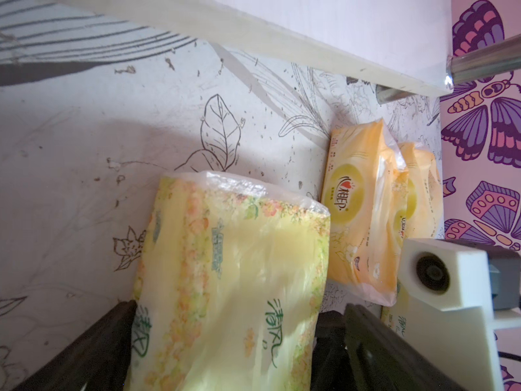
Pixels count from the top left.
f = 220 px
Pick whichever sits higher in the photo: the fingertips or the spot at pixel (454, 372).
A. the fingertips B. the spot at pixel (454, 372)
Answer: A. the fingertips
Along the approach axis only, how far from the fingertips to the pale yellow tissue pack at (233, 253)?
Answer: 0.6 centimeters
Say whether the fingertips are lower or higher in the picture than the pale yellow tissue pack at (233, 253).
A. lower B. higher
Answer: A. lower
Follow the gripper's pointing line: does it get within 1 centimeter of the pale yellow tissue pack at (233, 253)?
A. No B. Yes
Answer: A. No
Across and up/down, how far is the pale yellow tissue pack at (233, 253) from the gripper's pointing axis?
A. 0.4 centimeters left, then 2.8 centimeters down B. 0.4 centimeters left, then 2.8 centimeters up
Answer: B. 0.4 centimeters left, then 2.8 centimeters up
